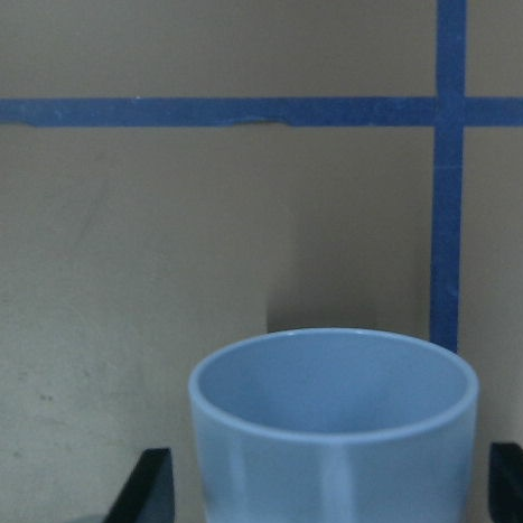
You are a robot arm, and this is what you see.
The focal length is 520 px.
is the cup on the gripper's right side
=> Yep
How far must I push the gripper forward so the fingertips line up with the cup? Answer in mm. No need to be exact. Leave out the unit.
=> 19
